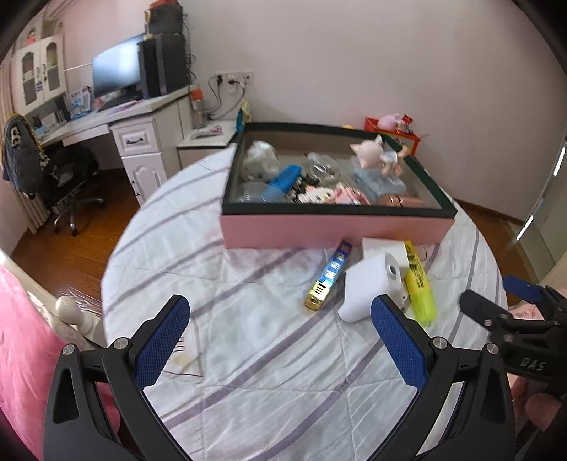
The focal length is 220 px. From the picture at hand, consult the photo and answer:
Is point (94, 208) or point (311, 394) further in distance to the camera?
point (94, 208)

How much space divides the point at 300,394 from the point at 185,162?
4.150 ft

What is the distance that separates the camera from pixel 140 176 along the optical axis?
1010 millimetres

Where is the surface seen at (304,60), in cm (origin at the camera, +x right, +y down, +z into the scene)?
(13.4, -100.7, 100.7)

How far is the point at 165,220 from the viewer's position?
0.246 m

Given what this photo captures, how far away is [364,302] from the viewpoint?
6.28 inches

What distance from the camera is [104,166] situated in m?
1.562

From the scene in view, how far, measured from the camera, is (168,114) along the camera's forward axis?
2.951ft

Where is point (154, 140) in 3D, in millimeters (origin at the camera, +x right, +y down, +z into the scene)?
(-625, -440, 863)

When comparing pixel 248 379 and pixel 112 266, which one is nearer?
pixel 248 379

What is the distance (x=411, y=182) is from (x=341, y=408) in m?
0.328

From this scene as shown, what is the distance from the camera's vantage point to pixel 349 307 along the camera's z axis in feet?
0.557

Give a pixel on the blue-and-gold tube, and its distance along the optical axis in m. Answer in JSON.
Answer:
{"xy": [328, 277], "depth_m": 0.188}

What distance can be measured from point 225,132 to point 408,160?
3.576ft

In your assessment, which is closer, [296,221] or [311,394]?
[311,394]

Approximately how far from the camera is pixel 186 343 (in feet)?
0.487

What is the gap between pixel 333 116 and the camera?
4.105 feet

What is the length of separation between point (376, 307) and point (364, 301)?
0.060m
